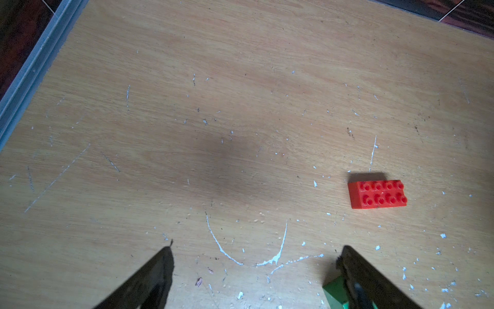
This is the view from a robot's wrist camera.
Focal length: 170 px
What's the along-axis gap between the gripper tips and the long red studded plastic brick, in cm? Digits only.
11.4
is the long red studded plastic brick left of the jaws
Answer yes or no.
No.
